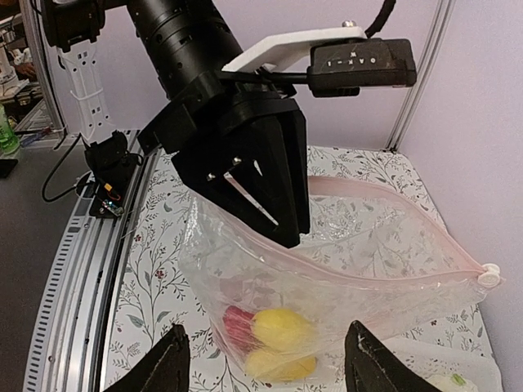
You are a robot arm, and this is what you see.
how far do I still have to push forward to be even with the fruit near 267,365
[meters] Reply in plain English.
Along the tool axis, the fruit near 267,365 sits beyond the tool tip by 0.126 meters.
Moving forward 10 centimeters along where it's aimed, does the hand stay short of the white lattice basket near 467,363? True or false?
false
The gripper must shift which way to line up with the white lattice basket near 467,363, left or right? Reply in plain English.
The lateral correction needed for the white lattice basket near 467,363 is to the right.
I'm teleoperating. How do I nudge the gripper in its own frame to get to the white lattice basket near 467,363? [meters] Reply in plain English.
Measured from the fingertips in the gripper frame, the white lattice basket near 467,363 lies 0.296 meters right, 0.252 meters down and 0.081 meters forward.
